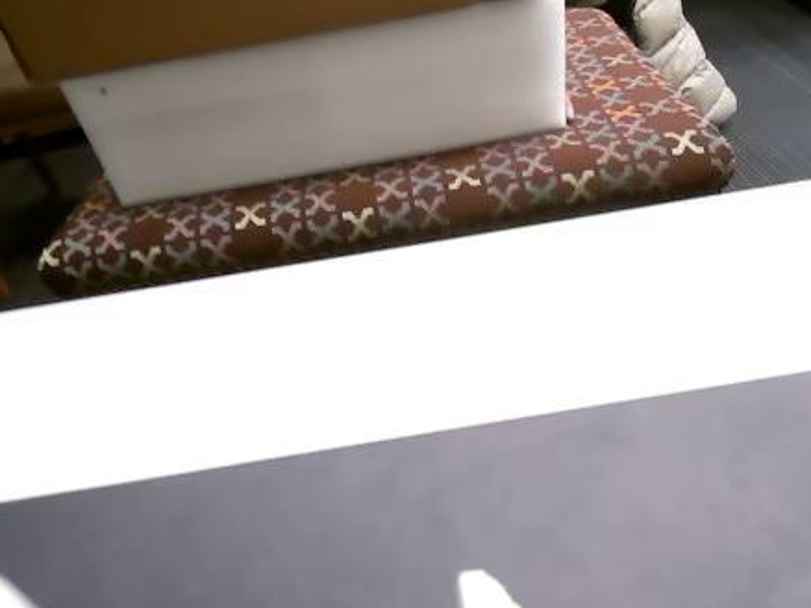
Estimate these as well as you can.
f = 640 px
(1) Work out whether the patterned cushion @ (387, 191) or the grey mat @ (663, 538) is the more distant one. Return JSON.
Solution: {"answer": "patterned cushion"}
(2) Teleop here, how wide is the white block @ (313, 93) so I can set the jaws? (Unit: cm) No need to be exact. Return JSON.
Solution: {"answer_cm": 11}
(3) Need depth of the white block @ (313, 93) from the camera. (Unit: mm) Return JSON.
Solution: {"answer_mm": 517}
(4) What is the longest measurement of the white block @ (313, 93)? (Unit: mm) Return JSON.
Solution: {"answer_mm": 396}
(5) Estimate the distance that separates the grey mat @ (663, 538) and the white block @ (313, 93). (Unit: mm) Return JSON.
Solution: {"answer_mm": 465}
